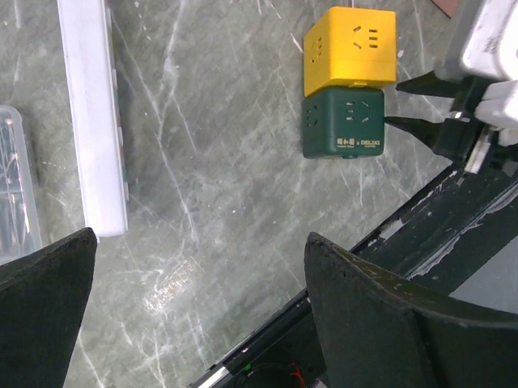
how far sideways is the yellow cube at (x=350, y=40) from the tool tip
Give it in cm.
right: 11 cm
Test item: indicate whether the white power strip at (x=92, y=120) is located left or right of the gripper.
left
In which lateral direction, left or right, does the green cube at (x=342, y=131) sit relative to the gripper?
right
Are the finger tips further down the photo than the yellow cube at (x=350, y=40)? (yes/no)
yes
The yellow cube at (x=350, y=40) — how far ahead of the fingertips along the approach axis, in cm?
19 cm
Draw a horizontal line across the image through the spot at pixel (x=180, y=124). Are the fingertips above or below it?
below
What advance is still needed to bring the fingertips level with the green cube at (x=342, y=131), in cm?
15 cm
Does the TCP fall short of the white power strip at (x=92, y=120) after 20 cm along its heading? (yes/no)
no
